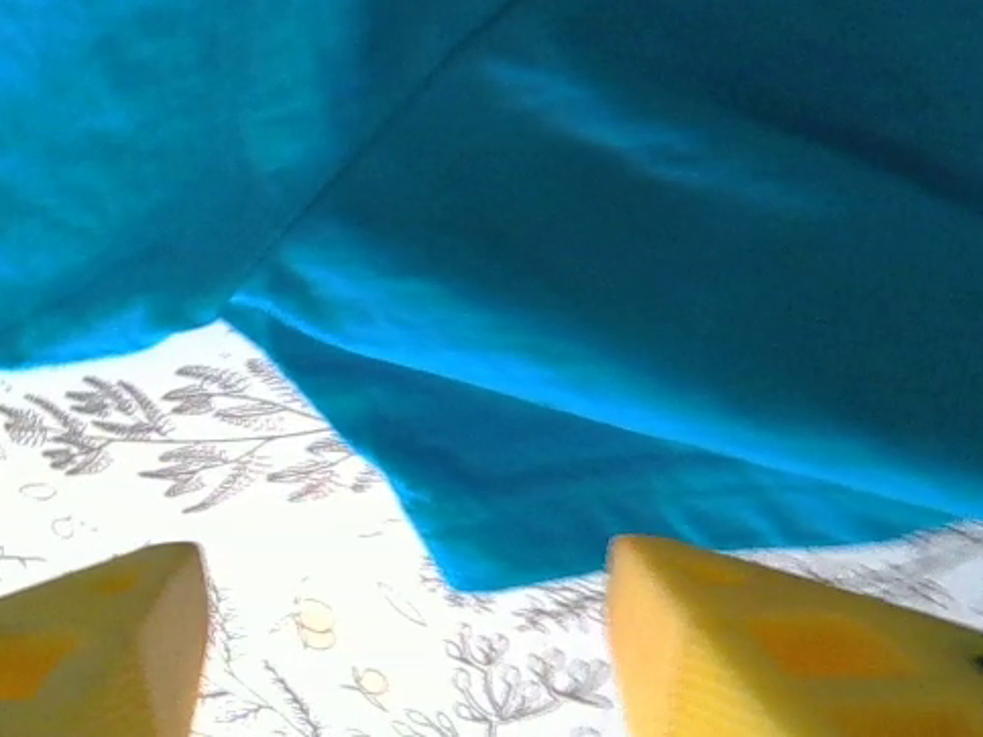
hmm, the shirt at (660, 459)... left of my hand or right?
right
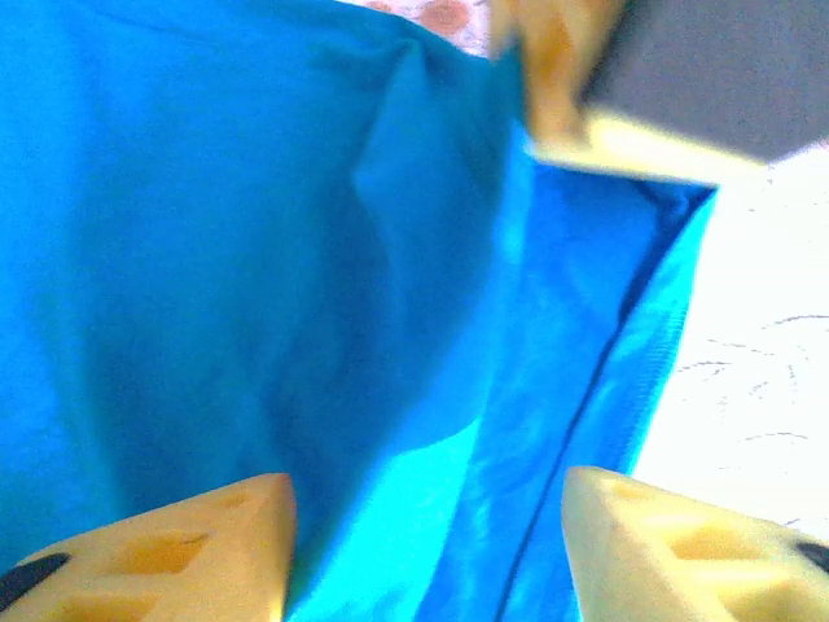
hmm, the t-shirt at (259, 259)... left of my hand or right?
left
